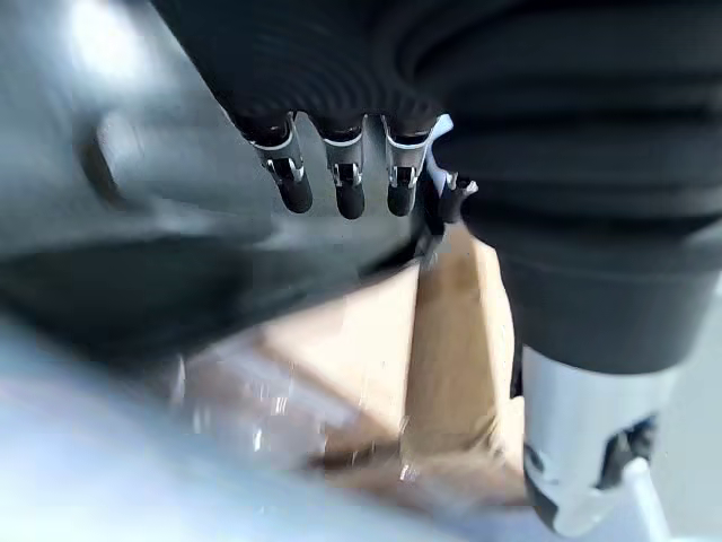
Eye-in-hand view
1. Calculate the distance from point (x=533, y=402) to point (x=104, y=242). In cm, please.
17.6 cm
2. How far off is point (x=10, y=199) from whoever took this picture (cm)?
13.8 cm
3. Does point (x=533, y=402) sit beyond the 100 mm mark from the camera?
No
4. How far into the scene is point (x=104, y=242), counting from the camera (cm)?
15.5 cm
